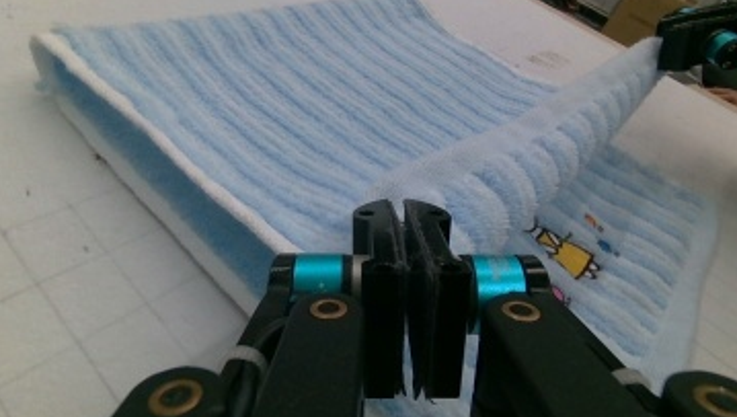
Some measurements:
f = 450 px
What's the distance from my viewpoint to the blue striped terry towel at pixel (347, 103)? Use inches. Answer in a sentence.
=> Along the camera's viewing axis, the blue striped terry towel at pixel (347, 103) is 9.2 inches out.
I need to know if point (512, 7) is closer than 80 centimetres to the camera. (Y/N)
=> Y.
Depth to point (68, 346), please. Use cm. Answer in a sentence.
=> From the lens, point (68, 346) is about 11.7 centimetres away.
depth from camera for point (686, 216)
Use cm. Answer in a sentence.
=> Point (686, 216) has a depth from the camera of 26.4 centimetres.
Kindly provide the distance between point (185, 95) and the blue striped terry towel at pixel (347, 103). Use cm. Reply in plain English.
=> Straight-line distance, point (185, 95) to the blue striped terry towel at pixel (347, 103): 8.0 centimetres.
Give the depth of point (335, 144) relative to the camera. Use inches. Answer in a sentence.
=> The range from the camera to point (335, 144) is 8.2 inches.
